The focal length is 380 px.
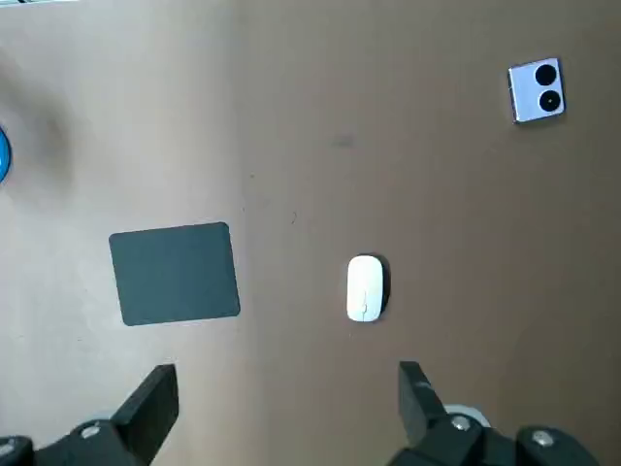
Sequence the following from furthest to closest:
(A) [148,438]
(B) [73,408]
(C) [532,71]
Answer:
1. (B) [73,408]
2. (C) [532,71]
3. (A) [148,438]

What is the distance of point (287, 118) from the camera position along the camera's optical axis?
1.993 ft

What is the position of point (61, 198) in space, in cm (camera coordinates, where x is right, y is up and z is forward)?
(-42.4, 6.1, 63.1)

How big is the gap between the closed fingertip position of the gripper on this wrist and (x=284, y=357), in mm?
520

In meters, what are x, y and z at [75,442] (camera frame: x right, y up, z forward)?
(-0.058, -0.051, 0.092)

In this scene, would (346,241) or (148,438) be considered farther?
(346,241)

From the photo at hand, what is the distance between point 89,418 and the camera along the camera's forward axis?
2.204ft

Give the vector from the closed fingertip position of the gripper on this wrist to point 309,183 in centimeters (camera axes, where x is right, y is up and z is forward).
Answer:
(0.4, 13.9, 46.2)

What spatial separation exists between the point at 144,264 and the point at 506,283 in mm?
614

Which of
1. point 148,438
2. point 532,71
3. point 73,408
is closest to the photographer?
point 148,438

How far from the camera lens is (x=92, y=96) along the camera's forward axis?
0.612 meters

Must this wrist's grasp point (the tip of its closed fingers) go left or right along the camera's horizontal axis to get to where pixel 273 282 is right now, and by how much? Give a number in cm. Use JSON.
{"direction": "left", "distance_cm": 5.7}

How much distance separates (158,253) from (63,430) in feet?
1.234

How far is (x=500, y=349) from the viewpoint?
63.7cm

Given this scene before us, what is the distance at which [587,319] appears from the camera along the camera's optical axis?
0.627m

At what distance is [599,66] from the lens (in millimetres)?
586

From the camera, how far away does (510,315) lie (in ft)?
2.069

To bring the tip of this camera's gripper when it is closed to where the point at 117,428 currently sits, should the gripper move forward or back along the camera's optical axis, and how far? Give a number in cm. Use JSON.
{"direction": "back", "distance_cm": 5.3}

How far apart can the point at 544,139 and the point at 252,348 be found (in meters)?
0.593

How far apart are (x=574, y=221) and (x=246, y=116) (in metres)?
0.564

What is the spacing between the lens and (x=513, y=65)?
589 millimetres

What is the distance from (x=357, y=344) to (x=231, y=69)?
0.501 m

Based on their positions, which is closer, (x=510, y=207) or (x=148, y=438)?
(x=148, y=438)

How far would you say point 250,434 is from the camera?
2.186 ft

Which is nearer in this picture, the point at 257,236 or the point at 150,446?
the point at 150,446

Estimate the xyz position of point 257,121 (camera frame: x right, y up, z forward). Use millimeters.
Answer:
(-88, 183, 609)

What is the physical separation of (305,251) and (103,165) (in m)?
0.367
